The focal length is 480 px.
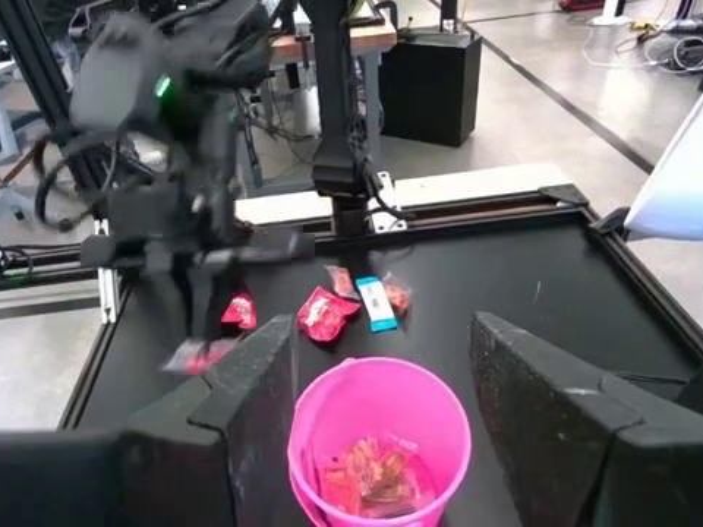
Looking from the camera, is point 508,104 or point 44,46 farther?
point 508,104

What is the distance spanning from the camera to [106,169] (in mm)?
641

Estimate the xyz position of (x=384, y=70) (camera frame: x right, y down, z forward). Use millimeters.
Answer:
(186, -1095, 2694)

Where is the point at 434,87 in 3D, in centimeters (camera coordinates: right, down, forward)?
(45.3, -97.0, 261.5)

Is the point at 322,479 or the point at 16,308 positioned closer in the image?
the point at 322,479

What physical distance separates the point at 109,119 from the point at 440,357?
0.432m

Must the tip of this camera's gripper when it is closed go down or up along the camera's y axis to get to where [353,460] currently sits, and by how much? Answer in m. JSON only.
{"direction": "down", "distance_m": 0.165}

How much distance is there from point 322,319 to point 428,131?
2.363 m

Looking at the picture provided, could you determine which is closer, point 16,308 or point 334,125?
point 334,125

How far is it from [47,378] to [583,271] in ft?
5.932

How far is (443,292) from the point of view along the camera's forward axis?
2.170 ft

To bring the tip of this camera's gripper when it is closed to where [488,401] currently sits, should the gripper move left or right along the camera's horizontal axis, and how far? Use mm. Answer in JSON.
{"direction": "right", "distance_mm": 20}

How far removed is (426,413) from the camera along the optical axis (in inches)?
16.91

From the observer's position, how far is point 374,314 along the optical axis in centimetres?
62.7

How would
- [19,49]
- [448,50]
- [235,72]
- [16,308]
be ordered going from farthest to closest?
[448,50] > [16,308] > [19,49] > [235,72]

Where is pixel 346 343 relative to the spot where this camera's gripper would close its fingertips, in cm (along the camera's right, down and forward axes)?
(-1.4, 8.3, 49.4)

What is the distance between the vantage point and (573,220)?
760 mm

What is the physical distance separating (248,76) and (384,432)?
0.344 m

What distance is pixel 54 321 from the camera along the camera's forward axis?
75.97 inches

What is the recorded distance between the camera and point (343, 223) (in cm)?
74.0

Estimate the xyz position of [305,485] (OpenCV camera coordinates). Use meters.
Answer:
(-0.034, 0.164, 0.351)

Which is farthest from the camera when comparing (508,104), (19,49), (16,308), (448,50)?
(508,104)

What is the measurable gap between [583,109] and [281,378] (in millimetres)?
3447

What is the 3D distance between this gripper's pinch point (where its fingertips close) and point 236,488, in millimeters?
51

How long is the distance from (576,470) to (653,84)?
3.969 metres

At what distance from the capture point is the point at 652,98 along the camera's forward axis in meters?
3.071

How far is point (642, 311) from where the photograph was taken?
60.7cm
